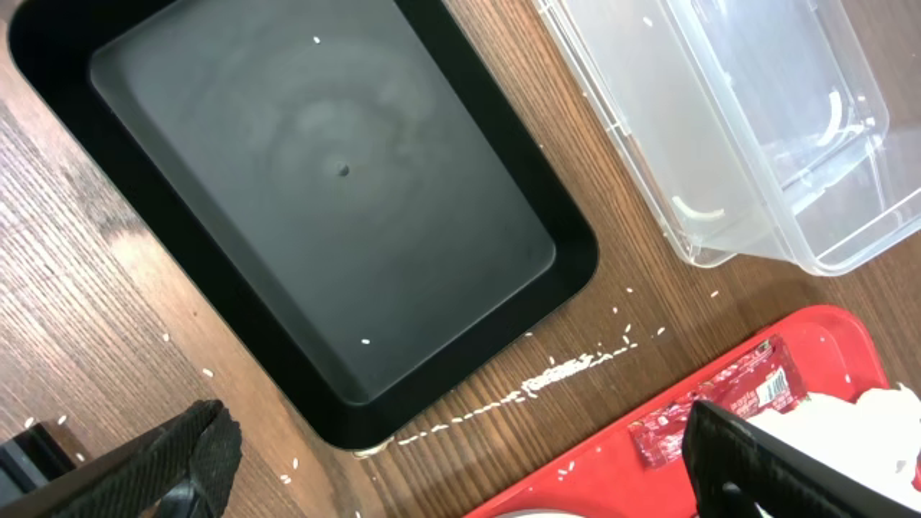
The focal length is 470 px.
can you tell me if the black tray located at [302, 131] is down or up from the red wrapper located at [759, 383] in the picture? up
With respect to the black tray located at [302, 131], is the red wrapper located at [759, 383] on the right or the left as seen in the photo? right
